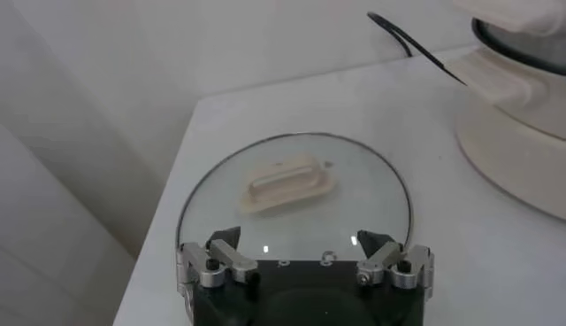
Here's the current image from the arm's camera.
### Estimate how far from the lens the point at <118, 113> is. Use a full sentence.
From where the picture was taken, the point at <118, 113> is about 0.633 m away.

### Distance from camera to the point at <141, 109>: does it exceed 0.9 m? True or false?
False

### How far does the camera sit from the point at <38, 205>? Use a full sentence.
From the viewpoint of this photo, the point at <38, 205> is 0.539 m away.

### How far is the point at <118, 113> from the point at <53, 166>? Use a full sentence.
A string stretched from the point at <118, 113> to the point at <53, 166> would measure 0.247 m.

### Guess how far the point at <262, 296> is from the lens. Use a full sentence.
In camera coordinates, the point at <262, 296> has a depth of 0.141 m.

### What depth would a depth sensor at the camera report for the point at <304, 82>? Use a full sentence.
The camera's distance to the point at <304, 82> comes out to 0.592 m.

